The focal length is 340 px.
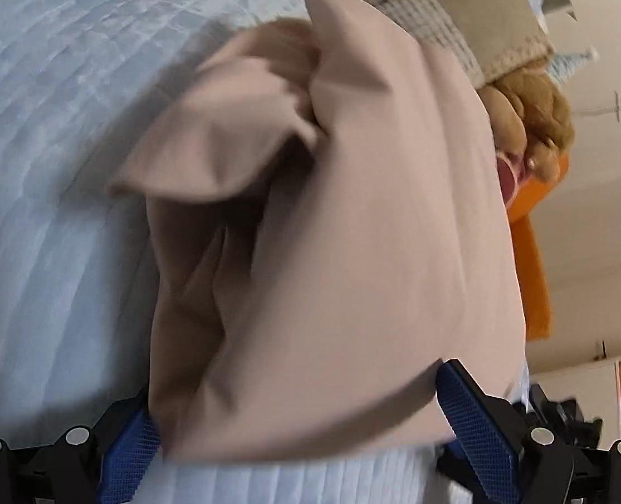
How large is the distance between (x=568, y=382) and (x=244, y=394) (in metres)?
2.14

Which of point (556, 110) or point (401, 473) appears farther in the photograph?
point (556, 110)

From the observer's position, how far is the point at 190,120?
0.08 metres

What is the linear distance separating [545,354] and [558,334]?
0.583 ft

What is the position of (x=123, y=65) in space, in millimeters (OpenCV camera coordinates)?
(-89, -91, 130)

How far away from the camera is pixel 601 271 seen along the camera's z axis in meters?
1.85

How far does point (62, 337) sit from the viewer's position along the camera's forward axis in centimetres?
8.8

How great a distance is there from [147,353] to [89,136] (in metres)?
0.09

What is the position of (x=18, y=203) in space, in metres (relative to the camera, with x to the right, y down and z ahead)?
(-0.101, -0.019, 0.087)

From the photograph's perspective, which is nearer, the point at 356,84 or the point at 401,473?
the point at 356,84

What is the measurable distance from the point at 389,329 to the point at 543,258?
248.9 centimetres

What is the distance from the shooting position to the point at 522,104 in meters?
0.60

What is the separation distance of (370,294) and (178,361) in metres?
0.06

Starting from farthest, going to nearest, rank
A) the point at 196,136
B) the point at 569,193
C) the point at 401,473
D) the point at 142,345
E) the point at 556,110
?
the point at 569,193, the point at 556,110, the point at 401,473, the point at 142,345, the point at 196,136

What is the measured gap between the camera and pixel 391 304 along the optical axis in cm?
9.4

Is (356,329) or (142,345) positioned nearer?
(356,329)

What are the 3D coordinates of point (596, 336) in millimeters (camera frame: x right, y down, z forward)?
(2036, 556, 1761)

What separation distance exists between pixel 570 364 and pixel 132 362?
265.0 cm

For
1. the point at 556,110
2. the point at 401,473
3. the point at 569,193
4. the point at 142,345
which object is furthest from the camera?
the point at 569,193

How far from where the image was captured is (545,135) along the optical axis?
67.7cm

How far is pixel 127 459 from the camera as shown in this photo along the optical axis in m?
0.07

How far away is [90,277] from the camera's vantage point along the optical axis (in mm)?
101

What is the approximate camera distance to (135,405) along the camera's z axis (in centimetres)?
8.2
